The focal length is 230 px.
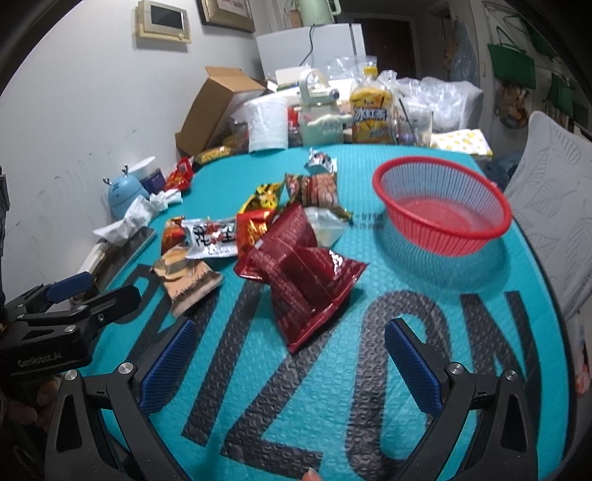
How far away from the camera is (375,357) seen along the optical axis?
0.158 metres

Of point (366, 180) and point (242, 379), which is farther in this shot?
point (366, 180)

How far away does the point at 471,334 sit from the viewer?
0.145 m

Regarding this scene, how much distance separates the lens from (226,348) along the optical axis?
18.5 centimetres

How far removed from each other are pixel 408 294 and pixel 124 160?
1.925 ft

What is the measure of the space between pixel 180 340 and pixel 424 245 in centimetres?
22.7

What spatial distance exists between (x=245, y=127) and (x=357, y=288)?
0.498m

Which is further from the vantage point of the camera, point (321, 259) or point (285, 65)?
point (285, 65)

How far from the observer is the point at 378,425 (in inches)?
4.66

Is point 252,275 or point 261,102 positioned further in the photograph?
point 261,102

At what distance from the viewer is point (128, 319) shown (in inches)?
8.71

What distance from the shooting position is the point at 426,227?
0.580ft

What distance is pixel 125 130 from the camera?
369mm

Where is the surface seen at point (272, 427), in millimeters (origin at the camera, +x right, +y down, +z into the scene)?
(-13, 128, 131)

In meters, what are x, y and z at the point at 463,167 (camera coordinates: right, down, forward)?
(0.245, -0.121, 0.239)

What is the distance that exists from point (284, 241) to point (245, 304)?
8.0 centimetres

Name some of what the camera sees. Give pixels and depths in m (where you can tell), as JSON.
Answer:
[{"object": "empty red mesh basket", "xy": [444, 207]}, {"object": "white chair", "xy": [555, 207]}, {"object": "dark red foil packet", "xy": [300, 274], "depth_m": 0.176}]

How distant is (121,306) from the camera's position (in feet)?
0.363
